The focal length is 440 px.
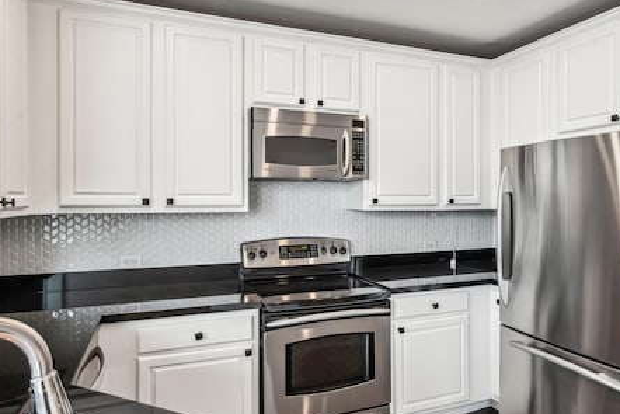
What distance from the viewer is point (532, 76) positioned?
8.98ft

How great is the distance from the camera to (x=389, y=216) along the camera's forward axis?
10.4 ft

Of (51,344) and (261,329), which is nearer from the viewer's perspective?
(51,344)

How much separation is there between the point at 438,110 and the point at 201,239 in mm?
1760

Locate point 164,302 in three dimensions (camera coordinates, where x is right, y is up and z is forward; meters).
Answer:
(-0.69, -0.45, 2.14)

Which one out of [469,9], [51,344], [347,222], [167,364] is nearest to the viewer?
[51,344]

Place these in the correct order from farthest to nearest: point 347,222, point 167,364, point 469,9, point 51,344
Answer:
point 347,222
point 469,9
point 167,364
point 51,344

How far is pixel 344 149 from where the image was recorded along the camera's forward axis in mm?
2654

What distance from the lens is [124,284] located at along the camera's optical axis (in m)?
2.53

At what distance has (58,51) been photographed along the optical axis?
2.15 meters

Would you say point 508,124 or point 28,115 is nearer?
point 28,115

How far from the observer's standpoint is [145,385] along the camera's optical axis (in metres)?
2.07

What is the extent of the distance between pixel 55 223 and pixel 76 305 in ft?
1.97

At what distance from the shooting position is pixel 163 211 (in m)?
2.35

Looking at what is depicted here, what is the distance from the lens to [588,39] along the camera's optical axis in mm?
2346

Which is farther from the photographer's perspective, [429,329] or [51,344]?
[429,329]

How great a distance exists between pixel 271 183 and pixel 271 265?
1.73 ft

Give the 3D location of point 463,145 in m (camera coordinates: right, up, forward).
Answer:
(1.07, 0.43, 3.01)

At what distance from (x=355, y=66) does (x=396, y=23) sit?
1.33ft

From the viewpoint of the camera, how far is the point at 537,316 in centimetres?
217

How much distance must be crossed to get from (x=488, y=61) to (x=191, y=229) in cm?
232

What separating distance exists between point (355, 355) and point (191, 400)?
864 millimetres

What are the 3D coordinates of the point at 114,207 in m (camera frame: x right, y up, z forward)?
(-1.00, 0.00, 2.28)
